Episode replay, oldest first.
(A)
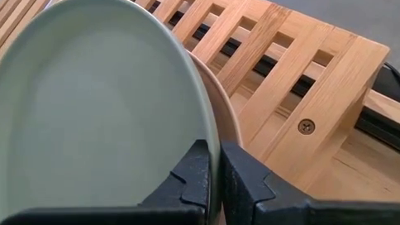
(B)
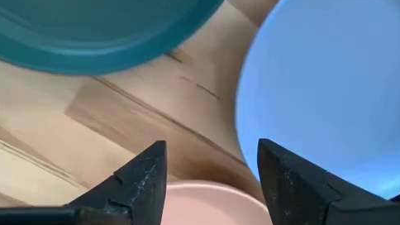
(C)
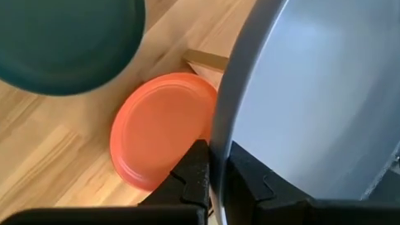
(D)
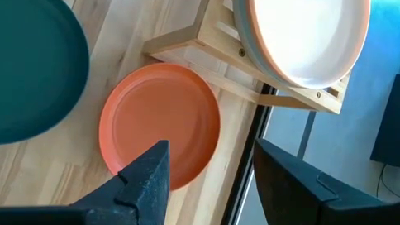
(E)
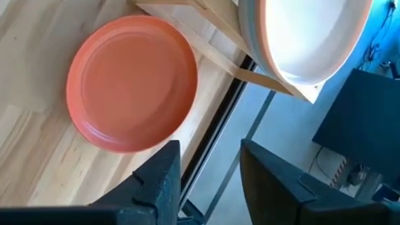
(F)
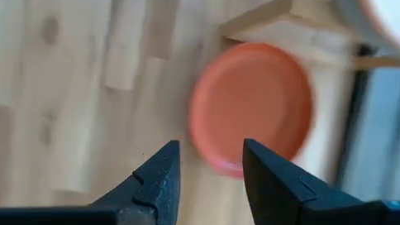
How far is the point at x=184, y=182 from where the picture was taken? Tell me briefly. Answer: 15.7 inches from the camera.
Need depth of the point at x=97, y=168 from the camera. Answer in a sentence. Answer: The camera is 14.1 inches from the point at x=97, y=168.
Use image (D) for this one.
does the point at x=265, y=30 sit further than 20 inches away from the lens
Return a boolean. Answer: False
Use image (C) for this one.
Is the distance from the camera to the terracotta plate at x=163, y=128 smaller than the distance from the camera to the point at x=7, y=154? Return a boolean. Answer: False
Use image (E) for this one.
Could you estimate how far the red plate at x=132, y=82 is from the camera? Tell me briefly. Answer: Looks like 15.2 inches.
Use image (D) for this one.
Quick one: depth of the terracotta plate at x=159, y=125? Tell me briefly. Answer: Somewhere near 16.5 inches.
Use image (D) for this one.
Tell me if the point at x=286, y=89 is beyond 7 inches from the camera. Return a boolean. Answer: True
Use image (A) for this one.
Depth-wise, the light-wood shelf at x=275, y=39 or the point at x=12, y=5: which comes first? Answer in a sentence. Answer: The nearer one is the light-wood shelf at x=275, y=39.
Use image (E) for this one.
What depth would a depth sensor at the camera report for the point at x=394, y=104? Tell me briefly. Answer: 93.2 inches.
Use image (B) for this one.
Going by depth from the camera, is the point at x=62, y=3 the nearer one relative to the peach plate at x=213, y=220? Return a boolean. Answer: True
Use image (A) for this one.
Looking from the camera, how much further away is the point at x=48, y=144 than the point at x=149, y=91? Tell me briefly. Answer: Something like 1.5 inches.
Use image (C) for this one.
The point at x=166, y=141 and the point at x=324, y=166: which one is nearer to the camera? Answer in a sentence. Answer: The nearer one is the point at x=324, y=166.
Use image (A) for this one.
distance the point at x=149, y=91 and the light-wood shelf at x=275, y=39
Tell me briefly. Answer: Best guess: 3.3 inches.
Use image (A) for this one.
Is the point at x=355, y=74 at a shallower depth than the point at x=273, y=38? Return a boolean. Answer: True
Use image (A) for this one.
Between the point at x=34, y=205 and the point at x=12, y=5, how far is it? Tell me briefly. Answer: Close to 10.1 inches.
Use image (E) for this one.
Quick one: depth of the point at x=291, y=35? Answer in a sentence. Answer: The point at x=291, y=35 sits about 11.1 inches away.
